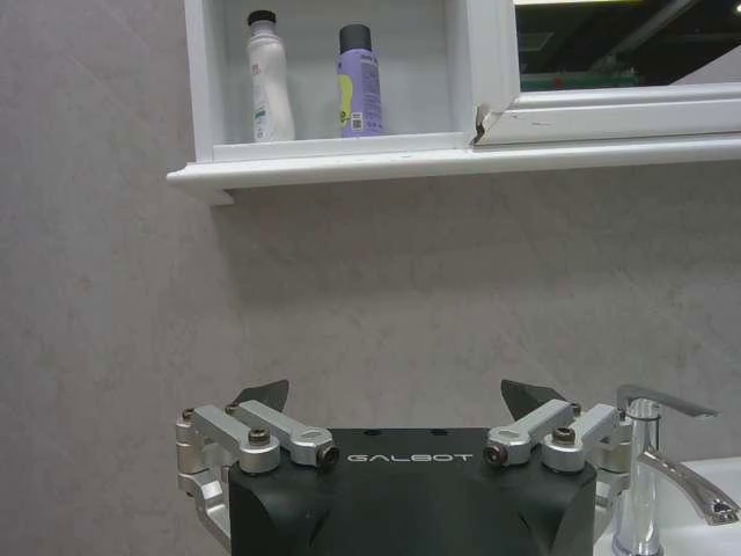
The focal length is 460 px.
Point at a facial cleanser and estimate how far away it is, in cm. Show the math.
Position in the image: (268, 77)
Edge pixels: (251, 77), (286, 74)
Span in pixels = sqrt((286 - 251)^2 + (77 - 74)^2) = 35 px
Physical span ≈ 3.6 cm
Depth = focal length * physical span / span in pixels = 460 * 3.6 / 35 = 47.3 cm
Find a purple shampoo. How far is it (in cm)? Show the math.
Position in the image: (358, 81)
Edge pixels: (354, 24), (362, 136)
Span in pixels = sqrt((362 - 354)^2 + (136 - 24)^2) = 112 px
Physical span ≈ 11.9 cm
Depth = focal length * physical span / span in pixels = 460 * 11.9 / 112 = 48.9 cm
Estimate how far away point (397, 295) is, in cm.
56.0
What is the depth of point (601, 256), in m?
0.571
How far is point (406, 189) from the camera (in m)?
0.557
